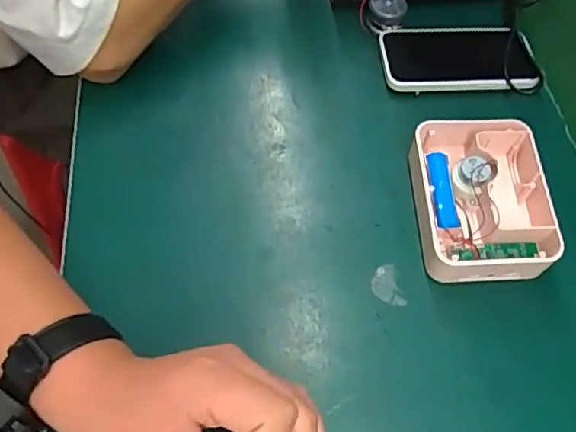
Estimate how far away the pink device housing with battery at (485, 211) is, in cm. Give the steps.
Opposite edges: (485, 120), (485, 282)
Actual span: about 13.1 cm
Apparent span = 282 - 120 = 162 px
Focal length: about 560 px
Distance from the camera = focal length * actual span / apparent span = 560 * 13.1 / 162 = 45.3 cm
